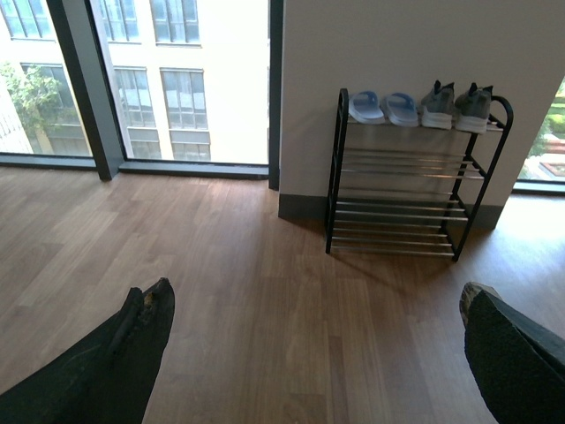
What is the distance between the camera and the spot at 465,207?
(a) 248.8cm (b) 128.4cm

b

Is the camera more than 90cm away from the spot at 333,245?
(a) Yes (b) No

a

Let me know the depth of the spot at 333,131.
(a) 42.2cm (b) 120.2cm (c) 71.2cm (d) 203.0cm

b

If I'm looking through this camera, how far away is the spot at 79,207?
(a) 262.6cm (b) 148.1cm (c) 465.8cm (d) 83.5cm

b

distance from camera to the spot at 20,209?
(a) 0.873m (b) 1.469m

b

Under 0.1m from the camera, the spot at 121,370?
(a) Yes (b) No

a

